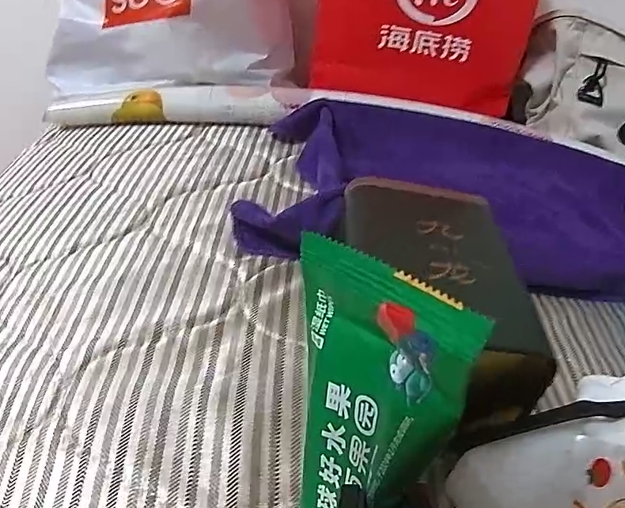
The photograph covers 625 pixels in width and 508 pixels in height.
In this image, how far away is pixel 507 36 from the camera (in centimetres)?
47.1

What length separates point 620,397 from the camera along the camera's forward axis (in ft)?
0.535

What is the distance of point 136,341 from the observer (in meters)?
0.229

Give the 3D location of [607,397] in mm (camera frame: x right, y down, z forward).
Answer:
(121, 54, 167)

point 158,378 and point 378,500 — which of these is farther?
point 158,378

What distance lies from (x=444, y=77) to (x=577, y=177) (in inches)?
7.05

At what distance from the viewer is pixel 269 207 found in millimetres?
340

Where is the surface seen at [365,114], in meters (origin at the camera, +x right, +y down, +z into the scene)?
(0.044, -0.129, 0.432)

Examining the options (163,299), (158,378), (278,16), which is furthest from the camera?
(278,16)

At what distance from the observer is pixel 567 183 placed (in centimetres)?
43.3

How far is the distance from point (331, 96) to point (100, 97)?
224 millimetres

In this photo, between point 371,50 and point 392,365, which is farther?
point 371,50

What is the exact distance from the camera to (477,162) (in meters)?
0.437

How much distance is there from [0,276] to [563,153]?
19.58 inches

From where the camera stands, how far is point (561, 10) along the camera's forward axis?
483mm

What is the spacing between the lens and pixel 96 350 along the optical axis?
22.1 centimetres

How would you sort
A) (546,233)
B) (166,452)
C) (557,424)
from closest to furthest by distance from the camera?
(557,424)
(166,452)
(546,233)

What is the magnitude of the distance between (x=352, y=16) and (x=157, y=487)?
0.466 meters

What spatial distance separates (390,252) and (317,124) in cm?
21.6

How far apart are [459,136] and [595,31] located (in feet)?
0.837

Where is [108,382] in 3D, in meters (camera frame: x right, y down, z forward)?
(-0.096, 0.054, 0.206)

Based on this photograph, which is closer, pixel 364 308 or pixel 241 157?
pixel 364 308

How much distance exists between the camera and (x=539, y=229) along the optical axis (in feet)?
1.156
